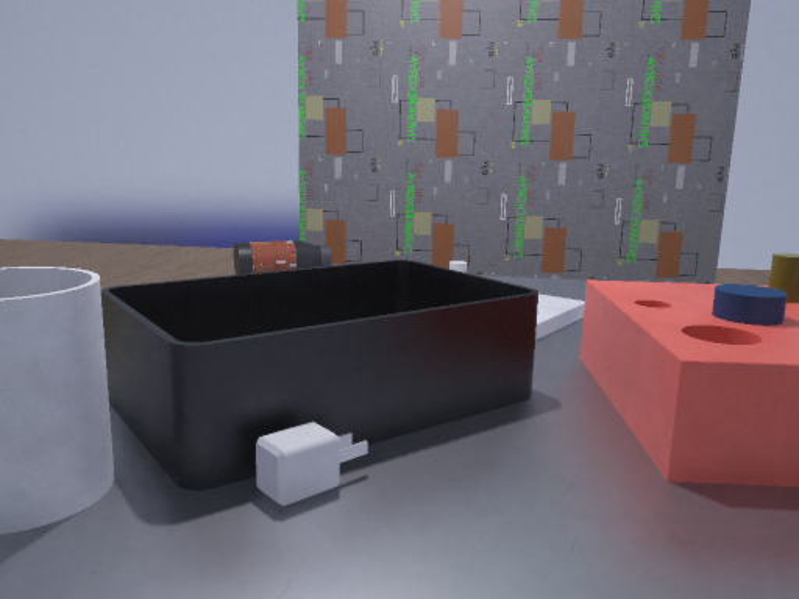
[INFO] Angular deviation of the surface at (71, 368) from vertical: 0°
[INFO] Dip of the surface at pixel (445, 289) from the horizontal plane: 90°
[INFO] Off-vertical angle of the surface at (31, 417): 0°
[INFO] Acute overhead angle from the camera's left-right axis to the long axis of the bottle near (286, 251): 23°
